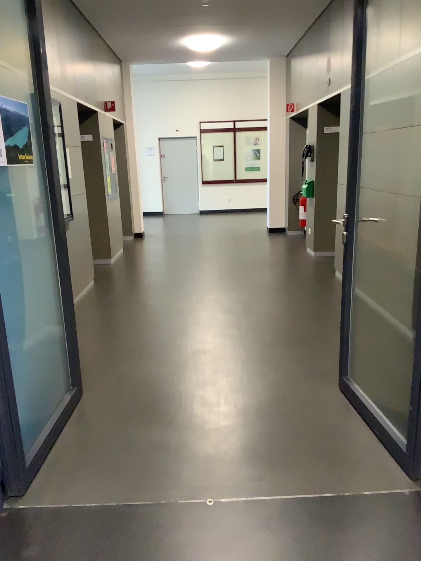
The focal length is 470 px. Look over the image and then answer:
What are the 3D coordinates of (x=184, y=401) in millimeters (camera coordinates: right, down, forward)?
(-164, 739, 2824)

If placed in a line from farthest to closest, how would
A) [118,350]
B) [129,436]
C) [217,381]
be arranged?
[118,350], [217,381], [129,436]

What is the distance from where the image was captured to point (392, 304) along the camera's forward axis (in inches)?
160

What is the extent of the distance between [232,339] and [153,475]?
1707mm

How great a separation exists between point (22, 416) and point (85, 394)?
0.88 m

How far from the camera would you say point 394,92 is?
367 centimetres

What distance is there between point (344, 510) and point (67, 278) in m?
1.89

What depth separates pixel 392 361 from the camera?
329 cm

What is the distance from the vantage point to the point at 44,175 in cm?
251

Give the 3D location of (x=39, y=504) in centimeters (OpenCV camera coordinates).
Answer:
(-74, 97, 200)

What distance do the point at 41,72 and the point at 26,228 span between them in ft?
3.56

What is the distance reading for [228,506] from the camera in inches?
76.7

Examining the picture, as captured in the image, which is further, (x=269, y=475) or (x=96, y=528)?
(x=269, y=475)

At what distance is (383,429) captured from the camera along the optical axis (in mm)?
2291

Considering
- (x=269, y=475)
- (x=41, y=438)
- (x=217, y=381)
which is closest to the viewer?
(x=269, y=475)

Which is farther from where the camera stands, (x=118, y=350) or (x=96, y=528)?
(x=118, y=350)

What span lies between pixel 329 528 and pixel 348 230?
1526 mm

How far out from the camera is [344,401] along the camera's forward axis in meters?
2.73

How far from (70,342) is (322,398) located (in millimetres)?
1548

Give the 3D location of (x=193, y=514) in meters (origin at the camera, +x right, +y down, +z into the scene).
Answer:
(-0.08, 0.96, 1.90)

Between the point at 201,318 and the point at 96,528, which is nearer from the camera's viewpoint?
the point at 96,528

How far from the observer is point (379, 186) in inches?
159

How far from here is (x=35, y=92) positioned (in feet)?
7.88
